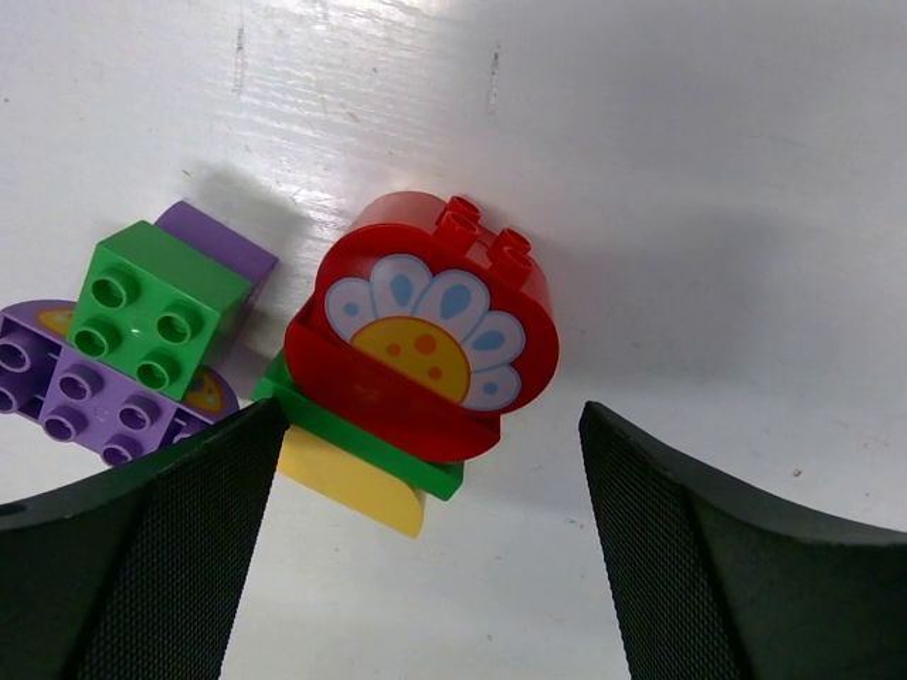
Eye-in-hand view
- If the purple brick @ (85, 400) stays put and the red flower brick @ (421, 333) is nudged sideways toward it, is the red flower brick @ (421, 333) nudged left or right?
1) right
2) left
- 2)
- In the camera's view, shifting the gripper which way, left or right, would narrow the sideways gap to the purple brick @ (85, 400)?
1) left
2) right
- 1)
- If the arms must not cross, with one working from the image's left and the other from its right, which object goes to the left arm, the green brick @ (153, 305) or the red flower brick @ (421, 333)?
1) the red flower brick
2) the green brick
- 2)
